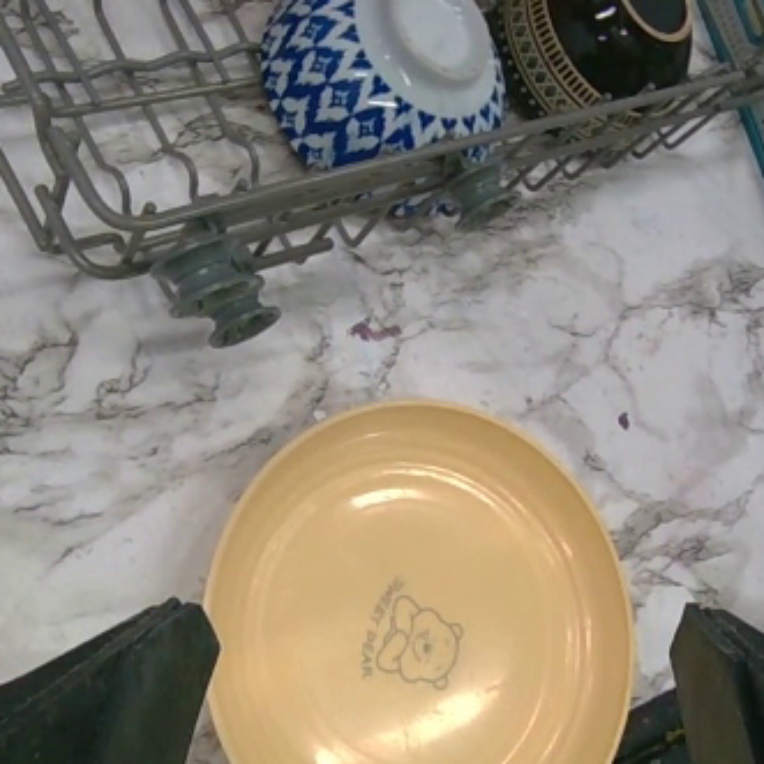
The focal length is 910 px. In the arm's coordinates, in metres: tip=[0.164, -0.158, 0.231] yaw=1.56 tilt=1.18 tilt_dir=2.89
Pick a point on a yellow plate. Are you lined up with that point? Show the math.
Yellow plate: pixel (416, 601)
Going straight down, the gripper lands at: (154, 688)
Gap right in the image ~ 0.107 m
Gap up in the image ~ 0.040 m
Image right, in the arm's axes = (cos(yaw), sin(yaw)) = (cos(1.56), sin(1.56)) = (0.011, 1.000)
Image up, in the arm's axes = (-sin(yaw), cos(yaw)) = (-1.000, 0.011)
Move = gap right * image right + gap up * image up = 0.107 * (0.011, 1.000) + 0.040 * (-1.000, 0.011) = (-0.039, 0.107) m
Target = tip + move = (0.164, -0.158) + (-0.039, 0.107) = (0.125, -0.051) m
Distance to move = sqrt((-0.039)**2 + 0.107**2) = 0.114 m
Lined up (within 0.02 m)? 0.114 >= 0.02, so no
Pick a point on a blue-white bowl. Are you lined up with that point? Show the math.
Blue-white bowl: pixel (382, 63)
Going straight down, the gripper lands at: (154, 688)
Gap right in the image ~ 0.056 m
Gap up in the image ~ 0.252 m
Image right, in the arm's axes = (cos(yaw), sin(yaw)) = (cos(1.56), sin(1.56)) = (0.011, 1.000)
Image up, in the arm's axes = (-sin(yaw), cos(yaw)) = (-1.000, 0.011)
Move = gap right * image right + gap up * image up = 0.056 * (0.011, 1.000) + 0.252 * (-1.000, 0.011) = (-0.251, 0.059) m
Target = tip + move = (0.164, -0.158) + (-0.251, 0.059) = (-0.087, -0.099) m
Distance to move = sqrt((-0.251)**2 + 0.059**2) = 0.258 m
Lined up (within 0.02 m)? 0.258 >= 0.02, so no
